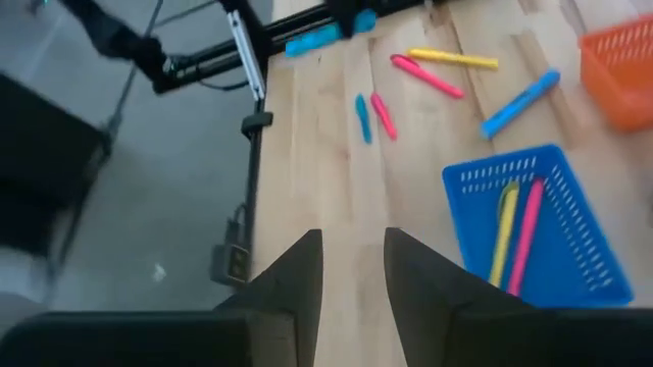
From the camera's viewpoint, is the longer blue marker at x=521, y=102 closer in than the yellow marker at x=454, y=58?
[a] Yes
[b] No
[a]
What's the camera's distance to the pink marker at x=530, y=234?
[a] 0.334 m
[b] 0.532 m
[a]
Along the viewing direction, how far away is the surface at x=534, y=181?
[a] 0.353 m
[b] 0.211 m
[a]
What depth does the camera see the surface at x=501, y=161 at?
[a] 0.738 m
[b] 0.340 m
[b]
what is distance of the surface at x=194, y=109 to the camera
[a] 6.454 m
[b] 3.609 m
[c] 2.018 m
[d] 11.543 m
[c]
Judge whether the surface at x=390, y=115 lies more than 0.63 m away from the camera.
[a] Yes
[b] No
[b]
